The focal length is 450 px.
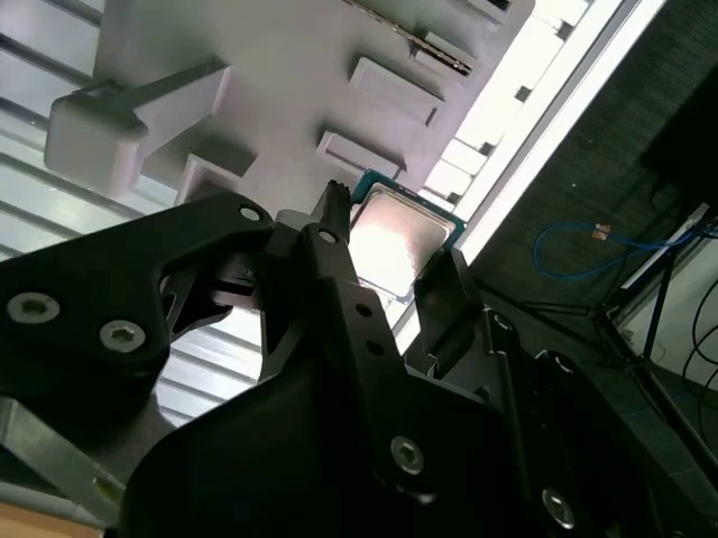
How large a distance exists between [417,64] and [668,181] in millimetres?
1223

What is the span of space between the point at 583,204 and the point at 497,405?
1297mm

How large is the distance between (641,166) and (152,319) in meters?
1.367

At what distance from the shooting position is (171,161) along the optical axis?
0.992 feet

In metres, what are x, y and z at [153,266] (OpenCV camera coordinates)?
(-0.038, 0.000, 0.082)

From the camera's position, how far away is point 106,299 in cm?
7.1

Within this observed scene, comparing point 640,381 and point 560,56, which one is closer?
point 560,56

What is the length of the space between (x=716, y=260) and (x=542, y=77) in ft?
3.956

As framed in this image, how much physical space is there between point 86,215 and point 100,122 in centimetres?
21.5

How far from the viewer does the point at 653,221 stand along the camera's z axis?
123.7cm

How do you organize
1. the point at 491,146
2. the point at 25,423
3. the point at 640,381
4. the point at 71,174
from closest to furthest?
the point at 25,423 < the point at 71,174 < the point at 491,146 < the point at 640,381

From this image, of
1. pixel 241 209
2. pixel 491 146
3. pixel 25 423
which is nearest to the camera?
pixel 25 423

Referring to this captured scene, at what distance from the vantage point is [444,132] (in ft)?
0.935

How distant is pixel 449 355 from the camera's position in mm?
127

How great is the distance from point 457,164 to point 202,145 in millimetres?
167

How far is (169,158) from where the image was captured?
0.987ft

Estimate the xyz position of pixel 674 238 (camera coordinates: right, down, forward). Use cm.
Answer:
(70.7, -6.1, 98.0)

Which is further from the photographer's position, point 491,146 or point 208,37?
point 491,146

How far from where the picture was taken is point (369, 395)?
0.071 meters

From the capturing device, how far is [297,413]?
0.233 ft

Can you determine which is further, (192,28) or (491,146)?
(491,146)

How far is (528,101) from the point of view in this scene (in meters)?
0.281

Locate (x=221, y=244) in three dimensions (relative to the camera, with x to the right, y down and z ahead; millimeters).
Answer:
(-31, -5, 100)
